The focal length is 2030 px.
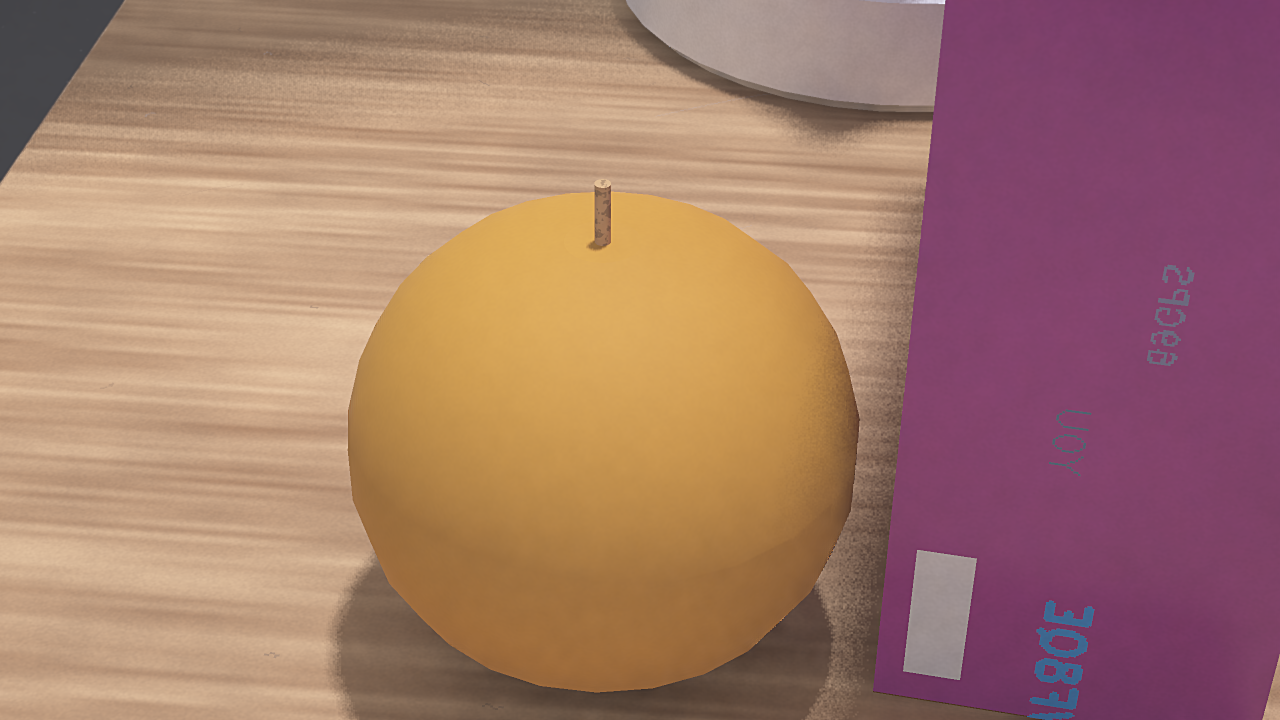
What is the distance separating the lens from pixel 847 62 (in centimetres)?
48.6

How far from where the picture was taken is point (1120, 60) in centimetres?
26.1

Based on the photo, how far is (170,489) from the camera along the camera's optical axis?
377 mm

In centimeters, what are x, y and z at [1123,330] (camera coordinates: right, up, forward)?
(6.8, 0.4, 28.4)

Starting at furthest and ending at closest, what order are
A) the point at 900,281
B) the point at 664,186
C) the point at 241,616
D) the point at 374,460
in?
1. the point at 664,186
2. the point at 900,281
3. the point at 241,616
4. the point at 374,460

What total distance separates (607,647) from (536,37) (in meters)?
0.260

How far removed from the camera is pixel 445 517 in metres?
0.296

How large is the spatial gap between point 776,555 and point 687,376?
32 millimetres

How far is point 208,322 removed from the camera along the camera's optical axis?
421 mm

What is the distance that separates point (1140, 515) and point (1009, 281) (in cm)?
4.5

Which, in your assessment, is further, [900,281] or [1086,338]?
[900,281]

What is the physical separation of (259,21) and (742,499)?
287mm

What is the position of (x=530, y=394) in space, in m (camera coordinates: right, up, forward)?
(-0.016, -0.005, 0.291)

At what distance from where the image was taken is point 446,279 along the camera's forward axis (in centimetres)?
30.9

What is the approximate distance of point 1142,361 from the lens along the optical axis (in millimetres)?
286

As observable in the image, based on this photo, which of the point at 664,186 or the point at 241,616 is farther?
the point at 664,186

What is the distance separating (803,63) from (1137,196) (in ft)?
0.738

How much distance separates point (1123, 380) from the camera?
0.948ft

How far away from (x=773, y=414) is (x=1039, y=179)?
53mm

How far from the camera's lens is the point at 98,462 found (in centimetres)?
38.3

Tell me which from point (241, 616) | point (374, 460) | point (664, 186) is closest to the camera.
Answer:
point (374, 460)

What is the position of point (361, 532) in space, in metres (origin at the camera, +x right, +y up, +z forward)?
(-0.051, -0.031, 0.368)
